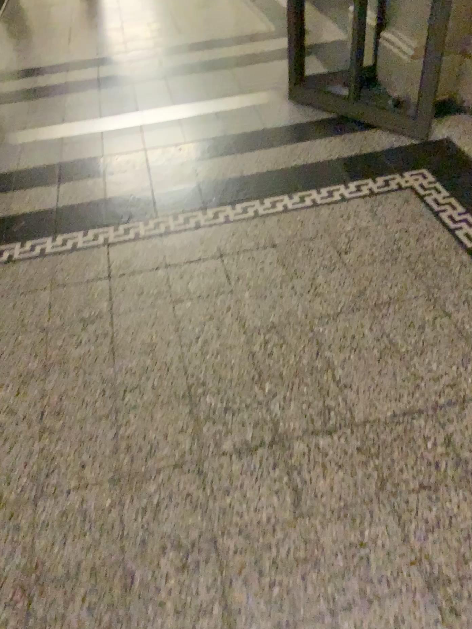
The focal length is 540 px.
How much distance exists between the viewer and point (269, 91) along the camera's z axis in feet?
9.84

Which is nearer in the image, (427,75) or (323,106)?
(427,75)

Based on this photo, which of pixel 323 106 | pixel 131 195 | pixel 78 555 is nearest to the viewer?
pixel 78 555

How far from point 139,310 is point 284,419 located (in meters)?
0.63

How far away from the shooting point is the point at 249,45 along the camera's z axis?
3.56 metres

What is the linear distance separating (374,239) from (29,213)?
1406 mm

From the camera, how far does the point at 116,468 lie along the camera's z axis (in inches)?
53.0

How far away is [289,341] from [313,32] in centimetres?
282

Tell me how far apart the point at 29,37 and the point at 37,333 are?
3402 millimetres

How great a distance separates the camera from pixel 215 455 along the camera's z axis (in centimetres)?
135

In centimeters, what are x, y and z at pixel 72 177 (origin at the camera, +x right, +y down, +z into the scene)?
(-74, -62, 245)

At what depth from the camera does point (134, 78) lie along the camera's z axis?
3.32 metres

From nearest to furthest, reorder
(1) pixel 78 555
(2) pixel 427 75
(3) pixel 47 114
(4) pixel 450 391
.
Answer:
(1) pixel 78 555
(4) pixel 450 391
(2) pixel 427 75
(3) pixel 47 114

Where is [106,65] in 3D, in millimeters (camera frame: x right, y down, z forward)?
(-853, -1637, 3532)

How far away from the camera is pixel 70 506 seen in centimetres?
128

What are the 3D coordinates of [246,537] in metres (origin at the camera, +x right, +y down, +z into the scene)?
(0.02, 0.49, 1.19)

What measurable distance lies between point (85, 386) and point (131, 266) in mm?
538

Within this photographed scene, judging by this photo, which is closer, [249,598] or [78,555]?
[249,598]

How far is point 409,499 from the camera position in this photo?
1226mm

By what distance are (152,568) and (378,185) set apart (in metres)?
1.67

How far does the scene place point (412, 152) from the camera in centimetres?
237

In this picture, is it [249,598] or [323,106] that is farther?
[323,106]

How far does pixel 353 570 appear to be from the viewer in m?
1.13
